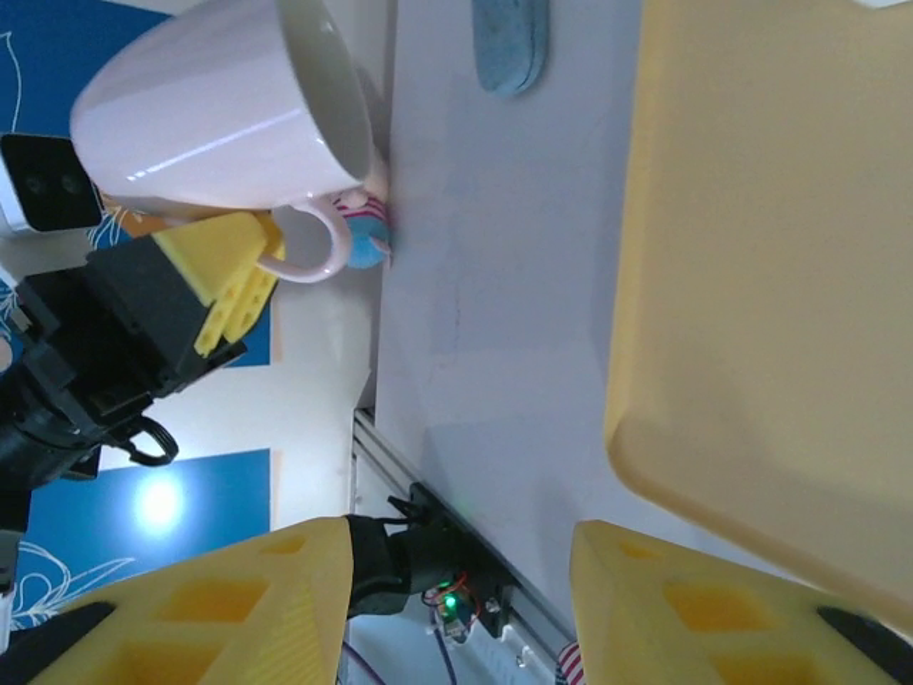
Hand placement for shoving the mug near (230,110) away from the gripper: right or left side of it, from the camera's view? right
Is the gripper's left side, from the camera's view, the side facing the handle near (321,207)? yes
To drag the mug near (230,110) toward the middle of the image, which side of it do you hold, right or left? right
